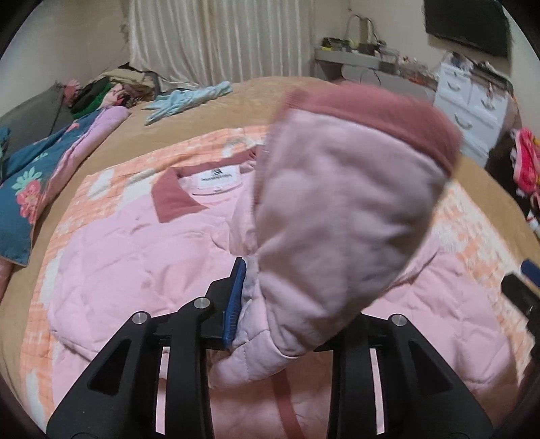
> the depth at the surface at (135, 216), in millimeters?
290
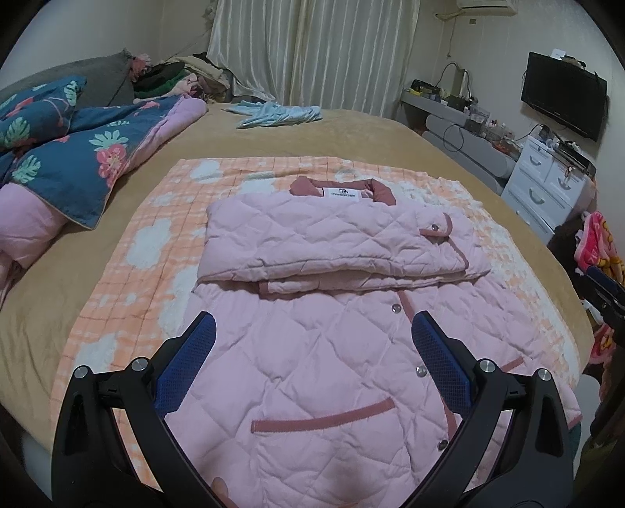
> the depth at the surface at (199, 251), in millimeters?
382
